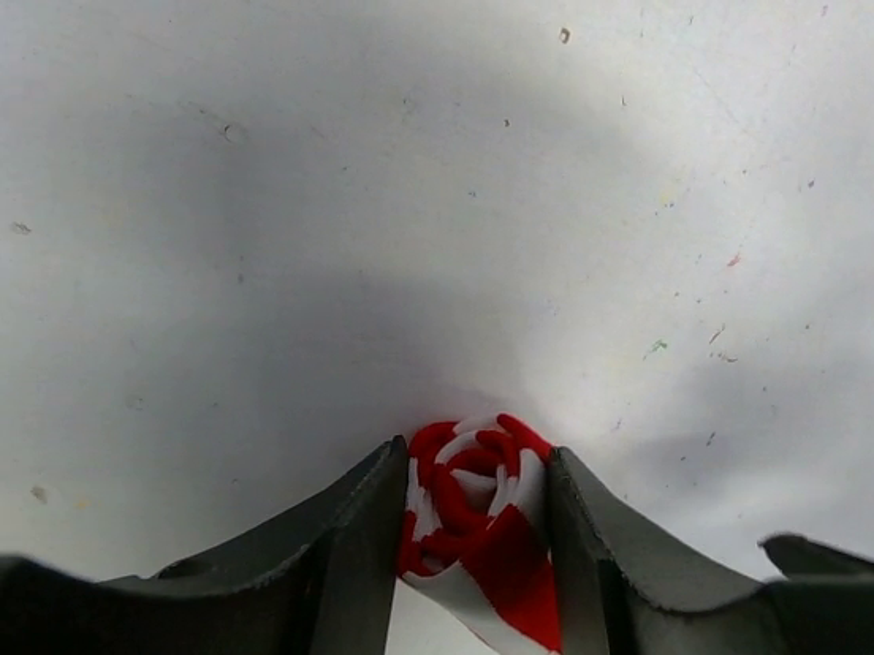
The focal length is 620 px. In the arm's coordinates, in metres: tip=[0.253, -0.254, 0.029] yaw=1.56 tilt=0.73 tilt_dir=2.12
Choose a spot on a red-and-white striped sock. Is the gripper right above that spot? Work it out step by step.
Red-and-white striped sock: at (474, 552)
Going straight down, the gripper lands at: (458, 441)
Offset right in the picture ≈ -0.014 m (measured in the arm's xy plane; from this camera angle, the point appears right of the landing spot)
Offset up in the picture ≈ -0.009 m
Picture right, in the arm's axes = (cos(yaw), sin(yaw)) = (cos(1.56), sin(1.56)) = (0.011, 1.000)
Picture up, in the arm's axes = (-sin(yaw), cos(yaw)) = (-1.000, 0.011)
Move = offset right × picture right + offset up × picture up = -0.014 × (0.011, 1.000) + (-0.009) × (-1.000, 0.011) = (0.009, -0.014) m
New position = tip + move = (0.253, -0.254) + (0.009, -0.014) = (0.262, -0.268) m
Length of the move = √(0.009² + (-0.014)²) = 0.017 m
Lined up (within 0.02 m)? 0.017 < 0.02, so yes
